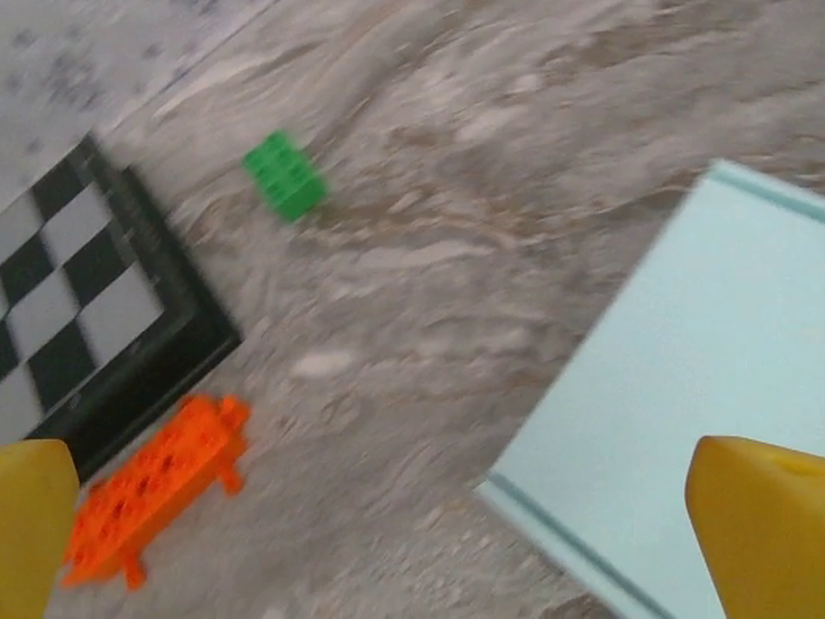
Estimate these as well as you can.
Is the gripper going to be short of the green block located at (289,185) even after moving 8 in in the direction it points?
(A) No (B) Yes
B
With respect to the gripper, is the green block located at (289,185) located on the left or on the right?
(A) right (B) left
B
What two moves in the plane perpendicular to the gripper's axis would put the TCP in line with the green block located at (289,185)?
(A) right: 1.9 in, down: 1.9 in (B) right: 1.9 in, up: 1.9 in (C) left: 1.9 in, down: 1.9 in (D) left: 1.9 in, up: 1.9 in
C
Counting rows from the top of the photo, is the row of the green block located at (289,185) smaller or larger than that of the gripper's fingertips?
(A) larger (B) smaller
B
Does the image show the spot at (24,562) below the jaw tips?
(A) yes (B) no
A
